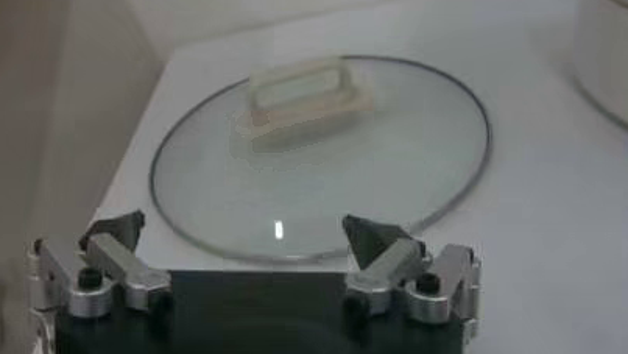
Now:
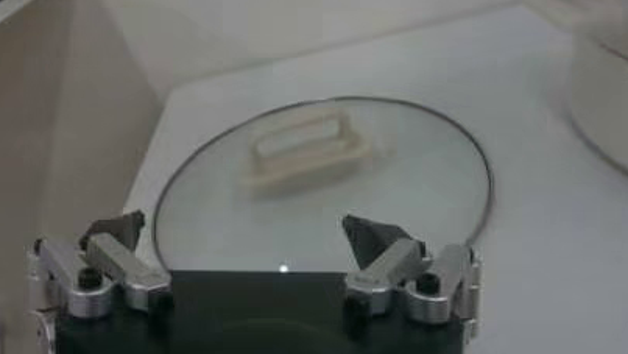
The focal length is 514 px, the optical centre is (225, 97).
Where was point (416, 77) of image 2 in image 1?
[419, 38]
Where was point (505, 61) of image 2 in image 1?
[509, 23]
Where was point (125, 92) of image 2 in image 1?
[126, 52]
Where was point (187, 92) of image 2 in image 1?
[188, 52]
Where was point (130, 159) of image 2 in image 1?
[129, 120]
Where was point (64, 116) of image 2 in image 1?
[65, 75]
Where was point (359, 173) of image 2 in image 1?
[357, 127]
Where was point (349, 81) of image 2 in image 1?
[351, 42]
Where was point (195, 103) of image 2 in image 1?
[196, 62]
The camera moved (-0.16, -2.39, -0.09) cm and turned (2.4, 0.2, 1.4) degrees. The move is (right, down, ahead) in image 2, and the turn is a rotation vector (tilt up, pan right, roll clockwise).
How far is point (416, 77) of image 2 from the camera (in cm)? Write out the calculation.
Same point in image 1: (419, 38)
Lens distortion: small
With the camera's turn undone = (419, 38) rotated by (-2.4, -0.2, -1.4) degrees = (415, 55)
Shift in y = 55 − 77 = -22 px
Pixels from centre = 55 − 97 = -42 px
Depth = (focal length × move down − pixels from centre × move ahead) ÷ shift = (514 × (-2.39) − (-42) × (-0.09)) ÷ (-22) = (-1228.46 − 3.78) ÷ (-22) = -1232.24 ÷ (-22) = 56.0 cm
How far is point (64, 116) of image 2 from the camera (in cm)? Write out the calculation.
Same point in image 1: (65, 75)
Lens distortion: small
With the camera's turn undone = (65, 75) rotated by (-2.4, -0.2, -1.4) degrees = (63, 100)
Shift in y = 100 − 116 = -16 px
Pixels from centre = 100 − 97 = 3 px
Depth = (focal length × move down − pixels from centre × move ahead) ÷ shift = (514 × (-2.39) − 3 × (-0.09)) ÷ (-16) = (-1228.46 − (-0.27)) ÷ (-16) = -1228.19 ÷ (-16) = 76.8 cm
